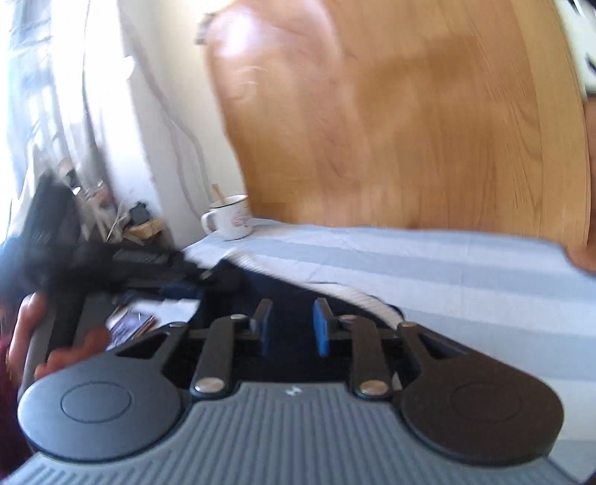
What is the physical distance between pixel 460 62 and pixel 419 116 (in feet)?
0.339

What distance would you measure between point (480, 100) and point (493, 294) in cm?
24.2

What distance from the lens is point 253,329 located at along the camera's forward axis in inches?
3.70

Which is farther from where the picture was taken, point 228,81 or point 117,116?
point 117,116

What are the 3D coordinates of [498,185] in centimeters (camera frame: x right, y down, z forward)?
(26.6, -8.3, 29.7)

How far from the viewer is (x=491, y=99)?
0.838ft

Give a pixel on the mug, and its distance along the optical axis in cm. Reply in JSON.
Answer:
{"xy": [231, 218], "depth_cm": 53.6}

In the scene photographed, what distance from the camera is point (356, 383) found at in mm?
58

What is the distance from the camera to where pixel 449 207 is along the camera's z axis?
35.9 cm

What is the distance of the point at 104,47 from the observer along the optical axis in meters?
0.551

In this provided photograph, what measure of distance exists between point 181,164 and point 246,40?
1.381 ft

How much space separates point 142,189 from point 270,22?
1.891ft

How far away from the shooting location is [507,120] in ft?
0.833

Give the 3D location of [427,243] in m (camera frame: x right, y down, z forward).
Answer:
(0.183, -0.006, 0.373)

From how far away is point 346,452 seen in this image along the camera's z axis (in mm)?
38

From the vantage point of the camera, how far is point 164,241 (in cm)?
73.4

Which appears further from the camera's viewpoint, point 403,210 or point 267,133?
point 267,133

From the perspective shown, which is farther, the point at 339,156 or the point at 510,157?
the point at 339,156
